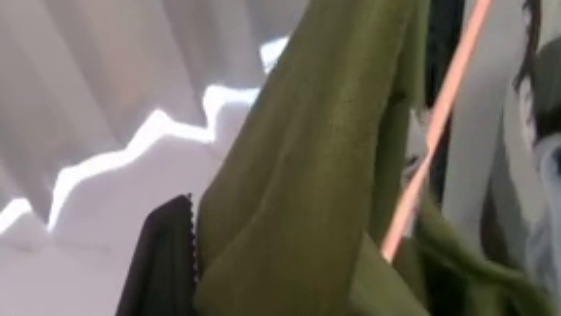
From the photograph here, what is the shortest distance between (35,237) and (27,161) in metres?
0.178

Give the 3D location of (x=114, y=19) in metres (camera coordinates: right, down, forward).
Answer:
(-0.325, -0.271, 1.304)

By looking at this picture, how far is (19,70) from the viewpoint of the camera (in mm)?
1274

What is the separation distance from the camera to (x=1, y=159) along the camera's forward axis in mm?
1319

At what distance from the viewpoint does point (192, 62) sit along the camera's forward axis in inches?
57.49

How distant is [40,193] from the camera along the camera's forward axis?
4.717 feet

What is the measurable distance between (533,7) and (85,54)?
0.801 m

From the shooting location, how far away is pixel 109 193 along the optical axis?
4.875 ft

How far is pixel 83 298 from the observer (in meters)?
1.322

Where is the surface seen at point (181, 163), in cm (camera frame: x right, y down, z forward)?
(-22.5, 1.1, 151.8)

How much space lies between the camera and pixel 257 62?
1.571 meters

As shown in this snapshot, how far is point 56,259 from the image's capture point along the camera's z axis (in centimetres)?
139.2

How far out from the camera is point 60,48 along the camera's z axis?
4.179 feet

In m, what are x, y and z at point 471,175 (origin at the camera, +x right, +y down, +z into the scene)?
(0.364, 0.040, 1.414)
